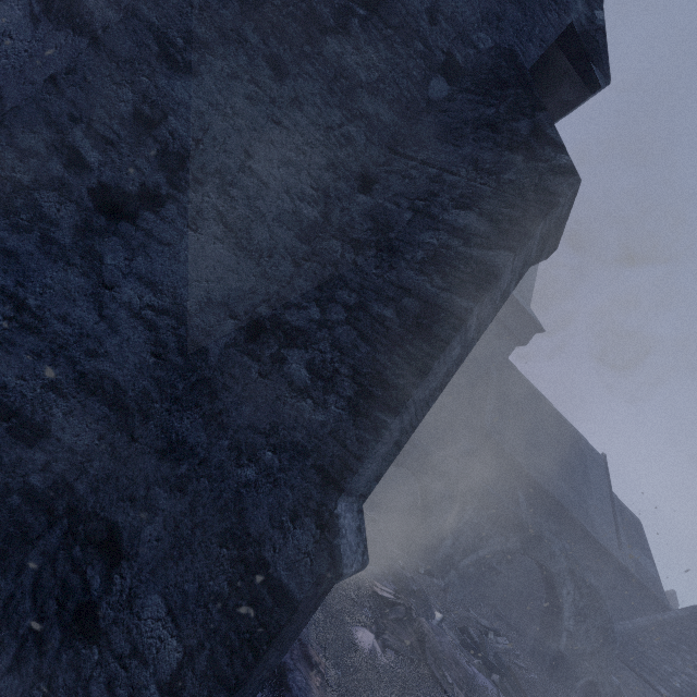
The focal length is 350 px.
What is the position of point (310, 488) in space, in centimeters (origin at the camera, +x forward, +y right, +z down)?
(201, -22, 81)

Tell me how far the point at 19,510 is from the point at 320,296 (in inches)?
98.1

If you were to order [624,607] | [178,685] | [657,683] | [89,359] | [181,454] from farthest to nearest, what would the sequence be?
[624,607] > [657,683] > [89,359] > [181,454] > [178,685]

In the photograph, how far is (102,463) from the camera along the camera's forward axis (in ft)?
7.88

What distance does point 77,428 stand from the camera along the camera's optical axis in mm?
2420

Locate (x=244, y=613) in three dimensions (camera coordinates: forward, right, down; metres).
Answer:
(1.82, -0.54, 1.39)

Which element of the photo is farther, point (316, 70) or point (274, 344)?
point (316, 70)

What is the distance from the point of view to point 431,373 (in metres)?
2.16

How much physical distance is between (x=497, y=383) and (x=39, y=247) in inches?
890

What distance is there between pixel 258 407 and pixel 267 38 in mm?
2852

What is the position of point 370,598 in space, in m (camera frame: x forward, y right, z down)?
(7.26, 0.46, 5.21)

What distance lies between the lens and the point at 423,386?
2150 mm

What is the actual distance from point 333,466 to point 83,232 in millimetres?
2342

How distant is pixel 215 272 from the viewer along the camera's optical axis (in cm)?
264

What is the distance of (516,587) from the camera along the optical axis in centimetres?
1947

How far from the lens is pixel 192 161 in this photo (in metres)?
2.60

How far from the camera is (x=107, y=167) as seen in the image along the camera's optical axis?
8.07 ft

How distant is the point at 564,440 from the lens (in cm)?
2389

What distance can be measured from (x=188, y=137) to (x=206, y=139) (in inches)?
4.8

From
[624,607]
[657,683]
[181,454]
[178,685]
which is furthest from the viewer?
[624,607]

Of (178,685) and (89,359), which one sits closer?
(178,685)

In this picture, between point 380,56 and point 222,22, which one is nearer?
point 222,22

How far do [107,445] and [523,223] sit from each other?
10.7 feet
